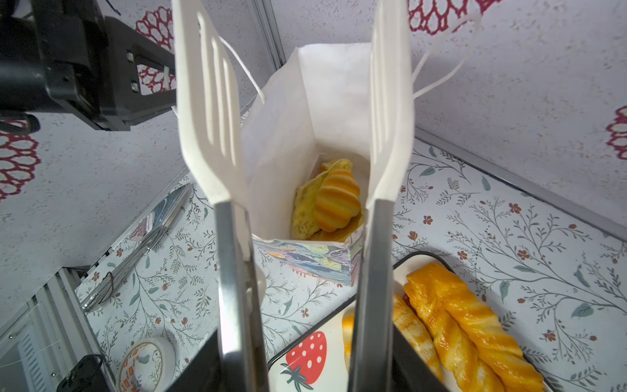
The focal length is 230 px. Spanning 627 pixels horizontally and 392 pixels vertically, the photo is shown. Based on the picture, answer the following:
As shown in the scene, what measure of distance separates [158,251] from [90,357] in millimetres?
201

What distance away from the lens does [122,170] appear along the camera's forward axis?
50.7 centimetres

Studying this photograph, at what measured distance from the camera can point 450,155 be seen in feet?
1.547

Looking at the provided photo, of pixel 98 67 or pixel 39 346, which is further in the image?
pixel 39 346

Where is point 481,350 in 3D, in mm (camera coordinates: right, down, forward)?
(228, 196, 317)

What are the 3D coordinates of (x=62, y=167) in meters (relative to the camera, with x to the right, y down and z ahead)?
(-0.487, -0.051, 0.421)

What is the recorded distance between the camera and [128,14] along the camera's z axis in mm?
384

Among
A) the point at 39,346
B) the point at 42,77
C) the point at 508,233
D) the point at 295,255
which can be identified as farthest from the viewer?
the point at 39,346

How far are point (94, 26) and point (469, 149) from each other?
583 millimetres

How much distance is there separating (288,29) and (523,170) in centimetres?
58.2

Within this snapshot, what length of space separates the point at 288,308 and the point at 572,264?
0.458 metres

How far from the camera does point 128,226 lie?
58.2 cm

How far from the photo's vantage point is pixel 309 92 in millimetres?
305

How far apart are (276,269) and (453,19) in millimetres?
483

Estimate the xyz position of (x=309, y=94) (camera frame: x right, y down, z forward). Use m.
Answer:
(-0.006, -0.130, 0.309)

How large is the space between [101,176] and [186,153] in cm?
59.4

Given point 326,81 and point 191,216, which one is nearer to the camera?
point 326,81

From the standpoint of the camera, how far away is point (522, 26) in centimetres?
30.6

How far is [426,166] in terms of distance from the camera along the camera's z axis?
1.529 ft

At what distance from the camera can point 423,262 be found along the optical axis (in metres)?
0.383

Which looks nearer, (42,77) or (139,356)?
(42,77)

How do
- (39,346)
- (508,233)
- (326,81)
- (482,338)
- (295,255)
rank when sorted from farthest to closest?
1. (39,346)
2. (508,233)
3. (482,338)
4. (326,81)
5. (295,255)

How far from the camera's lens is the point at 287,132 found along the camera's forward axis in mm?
297
